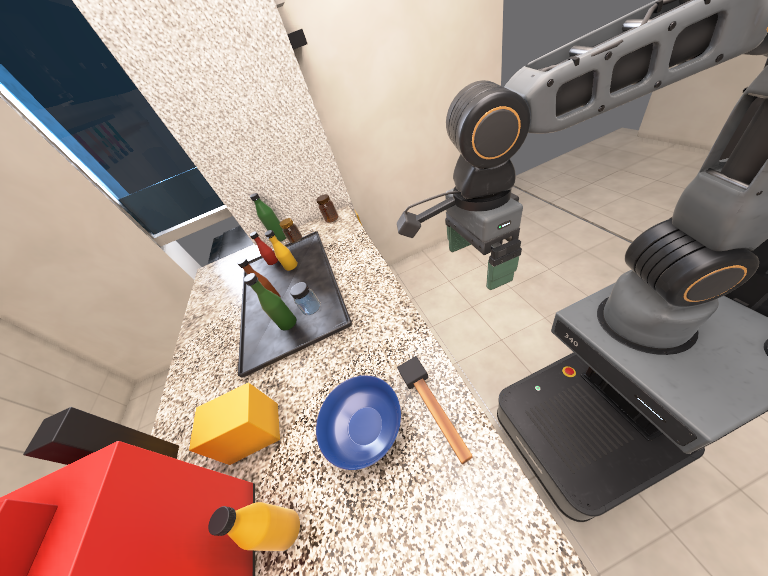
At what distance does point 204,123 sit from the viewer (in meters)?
0.954

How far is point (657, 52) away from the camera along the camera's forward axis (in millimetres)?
235

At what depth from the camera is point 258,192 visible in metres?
1.146

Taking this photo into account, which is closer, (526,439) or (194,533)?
(194,533)

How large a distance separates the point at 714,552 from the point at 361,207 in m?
2.160

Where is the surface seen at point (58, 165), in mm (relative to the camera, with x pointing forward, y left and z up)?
(1269, 1522, 573)

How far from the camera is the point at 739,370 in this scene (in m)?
0.469

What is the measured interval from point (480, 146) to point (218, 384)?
849 millimetres

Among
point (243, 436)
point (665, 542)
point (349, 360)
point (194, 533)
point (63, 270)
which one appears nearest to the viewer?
point (194, 533)

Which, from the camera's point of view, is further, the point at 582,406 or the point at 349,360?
the point at 582,406

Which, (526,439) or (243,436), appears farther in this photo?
(526,439)

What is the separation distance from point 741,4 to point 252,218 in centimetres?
131.5

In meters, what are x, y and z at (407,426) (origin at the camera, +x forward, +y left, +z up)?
(0.553, -0.048, -0.282)

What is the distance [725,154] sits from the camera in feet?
1.571

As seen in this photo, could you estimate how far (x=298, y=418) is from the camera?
0.627m

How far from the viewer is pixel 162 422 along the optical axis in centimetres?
72.1

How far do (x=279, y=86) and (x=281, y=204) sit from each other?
43.0cm

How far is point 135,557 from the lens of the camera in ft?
1.022

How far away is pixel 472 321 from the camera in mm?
1734

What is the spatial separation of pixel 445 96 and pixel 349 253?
132.8 cm

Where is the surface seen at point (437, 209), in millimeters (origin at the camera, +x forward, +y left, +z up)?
(346, -68, 100)

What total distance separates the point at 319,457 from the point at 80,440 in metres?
0.367

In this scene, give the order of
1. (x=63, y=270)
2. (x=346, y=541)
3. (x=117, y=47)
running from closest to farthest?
(x=346, y=541) < (x=117, y=47) < (x=63, y=270)
